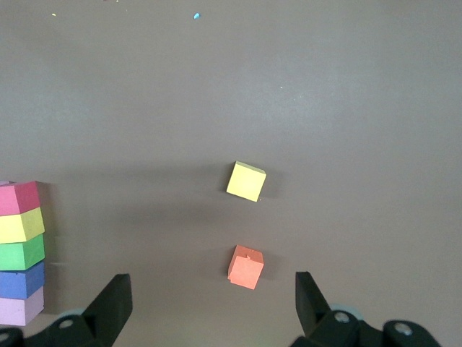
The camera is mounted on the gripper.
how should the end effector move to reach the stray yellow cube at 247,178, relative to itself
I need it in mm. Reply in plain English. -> 44 mm to the right, 7 mm up and 382 mm forward to reach the stray yellow cube at 247,178.
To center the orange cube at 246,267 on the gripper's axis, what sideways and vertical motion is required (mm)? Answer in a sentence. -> The sideways and vertical offset from the gripper's axis to the orange cube at 246,267 is 43 mm to the right and 176 mm down.
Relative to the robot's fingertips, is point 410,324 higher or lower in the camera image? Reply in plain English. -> Point 410,324 is lower in the camera image.
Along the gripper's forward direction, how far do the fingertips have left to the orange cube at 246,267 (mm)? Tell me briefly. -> 390 mm more.
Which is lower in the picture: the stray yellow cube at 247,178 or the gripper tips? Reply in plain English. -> In the picture, the gripper tips appear lower than the stray yellow cube at 247,178.
